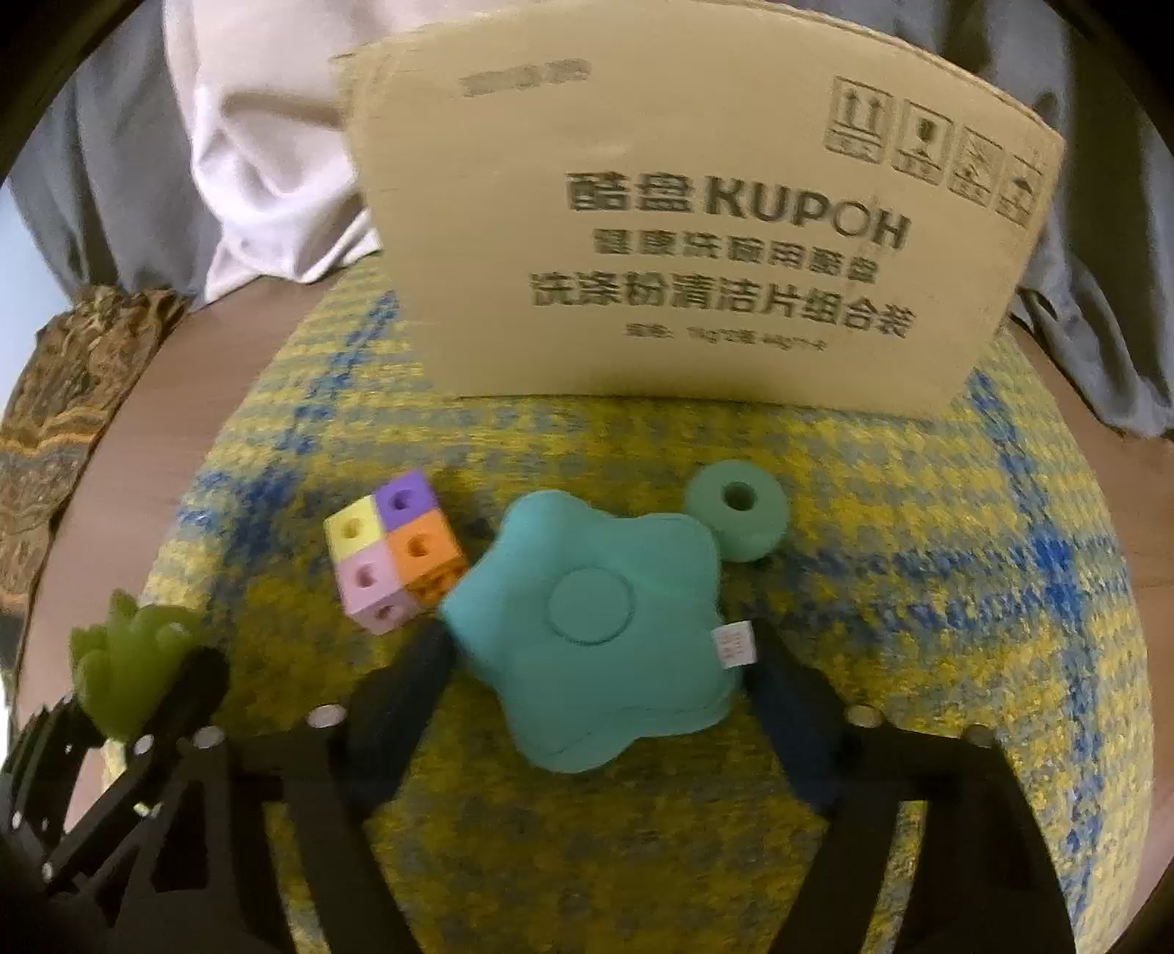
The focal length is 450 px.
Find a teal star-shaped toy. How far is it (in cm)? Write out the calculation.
Position in the image: (588, 617)
Endpoints: (470, 663), (718, 575)
Span in pixels = √((718 - 470)² + (663 - 575)²) = 263 px
True span ≈ 6.8 cm
Depth = focal length × true span / span in pixels = 450 × 6.8 / 263 = 11.6 cm
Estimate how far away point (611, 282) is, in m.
0.134
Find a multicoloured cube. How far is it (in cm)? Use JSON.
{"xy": [397, 555], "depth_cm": 12.8}
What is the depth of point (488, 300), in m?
0.143
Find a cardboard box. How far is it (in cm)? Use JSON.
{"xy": [613, 197], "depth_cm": 10.8}
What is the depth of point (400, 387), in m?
0.201
